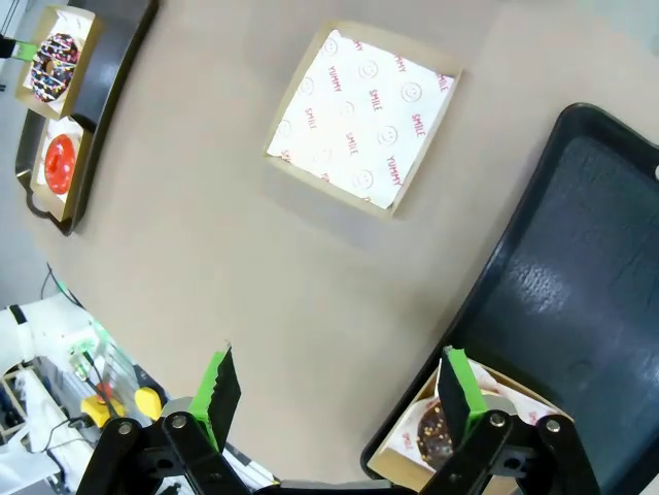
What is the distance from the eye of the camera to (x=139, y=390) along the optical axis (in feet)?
2.062

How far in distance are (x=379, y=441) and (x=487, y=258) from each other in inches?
7.50

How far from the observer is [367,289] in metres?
0.328

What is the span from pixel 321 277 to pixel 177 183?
7.84 inches

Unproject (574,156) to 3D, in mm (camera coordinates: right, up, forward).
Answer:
(194, 81, 252)

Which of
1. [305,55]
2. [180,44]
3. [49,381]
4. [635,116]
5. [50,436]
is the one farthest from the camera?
[49,381]

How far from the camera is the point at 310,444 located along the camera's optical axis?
1.206 feet

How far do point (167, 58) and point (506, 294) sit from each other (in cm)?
44.8

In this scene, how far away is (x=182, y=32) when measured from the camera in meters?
0.367

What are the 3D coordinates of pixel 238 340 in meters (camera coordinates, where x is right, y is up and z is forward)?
(-0.102, -0.090, 0.382)

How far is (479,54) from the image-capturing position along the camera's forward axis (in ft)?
0.883

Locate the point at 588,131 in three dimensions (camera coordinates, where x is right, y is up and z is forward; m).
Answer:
(0.205, 0.100, 0.241)

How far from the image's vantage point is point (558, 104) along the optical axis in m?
0.253

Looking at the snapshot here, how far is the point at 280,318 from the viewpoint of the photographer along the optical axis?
360 mm

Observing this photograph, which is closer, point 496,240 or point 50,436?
point 496,240

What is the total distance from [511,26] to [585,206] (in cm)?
16.5

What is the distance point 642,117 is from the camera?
0.225 m

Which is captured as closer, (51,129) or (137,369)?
(51,129)

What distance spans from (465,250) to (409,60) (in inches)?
6.63

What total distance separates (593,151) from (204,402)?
0.316m

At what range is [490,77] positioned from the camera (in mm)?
270

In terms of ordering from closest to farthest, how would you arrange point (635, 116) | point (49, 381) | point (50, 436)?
point (635, 116), point (50, 436), point (49, 381)

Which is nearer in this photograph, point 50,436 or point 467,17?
point 467,17
